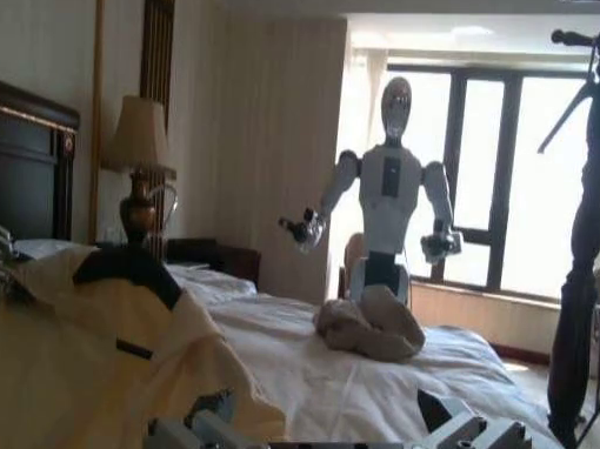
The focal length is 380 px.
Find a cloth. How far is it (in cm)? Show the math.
Position in the image: (377, 328)
Edges: (327, 345), (411, 313)
Span in the image = √((411 - 327)² + (345 - 313)²) = 90 px
Physical span ≈ 29.3 cm
Distance from the camera = focal length · physical span / span in the image = 380 · 29.3 / 90 = 123.7 cm
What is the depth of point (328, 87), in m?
3.531
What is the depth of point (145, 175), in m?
2.323
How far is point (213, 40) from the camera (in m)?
3.480
